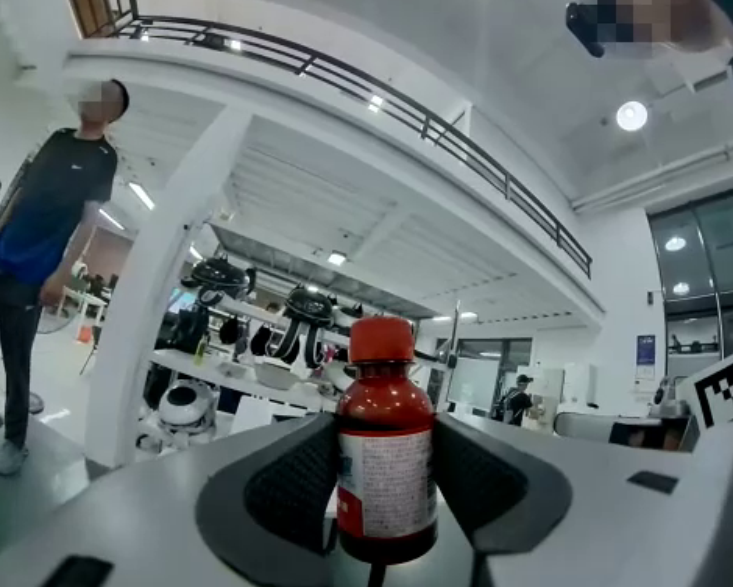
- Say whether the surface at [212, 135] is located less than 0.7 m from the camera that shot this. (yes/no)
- no
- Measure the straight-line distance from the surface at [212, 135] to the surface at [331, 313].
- 1.39 m
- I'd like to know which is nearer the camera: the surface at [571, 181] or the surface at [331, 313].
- the surface at [331, 313]
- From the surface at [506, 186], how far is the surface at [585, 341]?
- 2.87 m
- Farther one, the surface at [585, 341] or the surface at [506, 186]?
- the surface at [585, 341]
